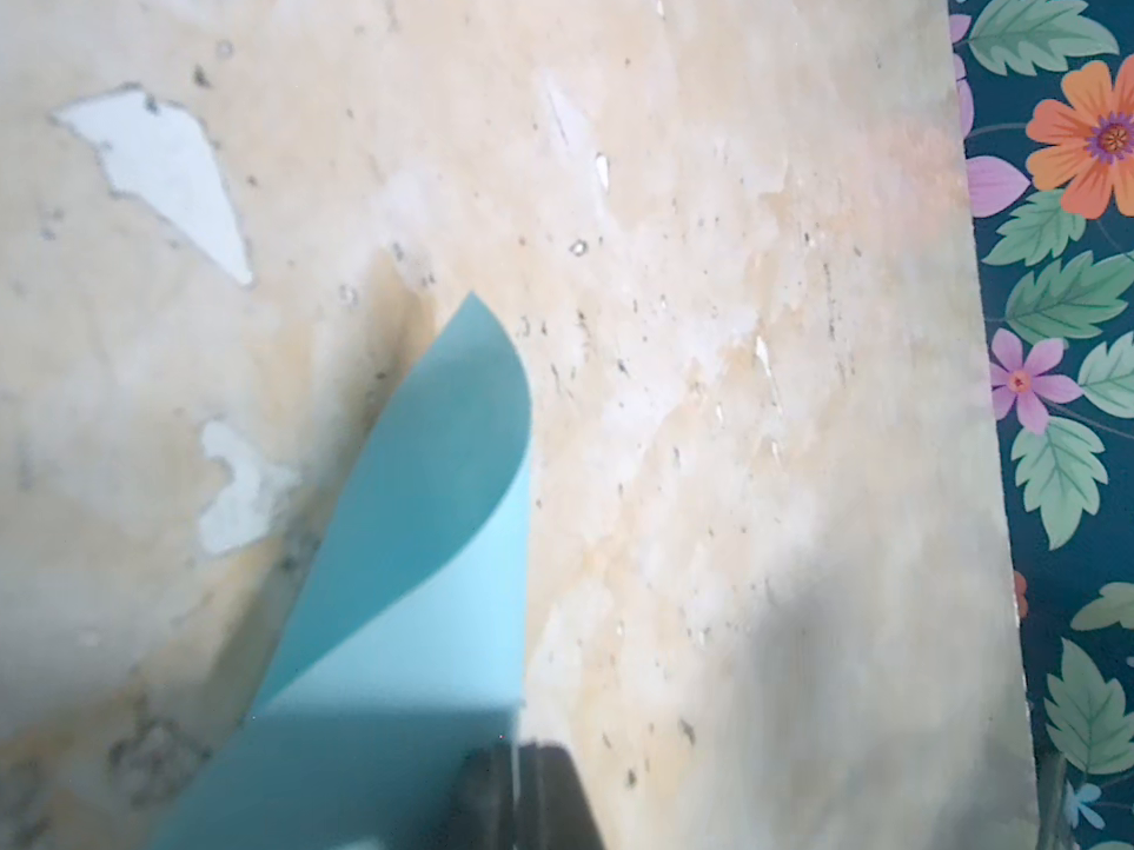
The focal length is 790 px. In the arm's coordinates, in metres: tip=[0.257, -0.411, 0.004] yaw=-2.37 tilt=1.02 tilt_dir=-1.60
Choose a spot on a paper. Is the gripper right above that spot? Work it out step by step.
Paper: pixel (364, 705)
Where the gripper would land: (408, 745)
Gap right in the image ~ -0.021 m
Gap up in the image ~ 0.011 m
Image right, in the arm's axes = (cos(yaw), sin(yaw)) = (cos(-2.37), sin(-2.37)) = (-0.717, -0.697)
Image up, in the arm's axes = (-sin(yaw), cos(yaw)) = (0.697, -0.717)
Move = gap right * image right + gap up * image up = -0.021 * (-0.717, -0.697) + 0.011 * (0.697, -0.717) = (0.023, 0.007) m
New position = tip + move = (0.257, -0.411) + (0.023, 0.007) = (0.280, -0.404) m
Length of the move = sqrt(0.023**2 + 0.007**2) = 0.024 m
Lined up (within 0.02 m)? 0.024 >= 0.02, so no
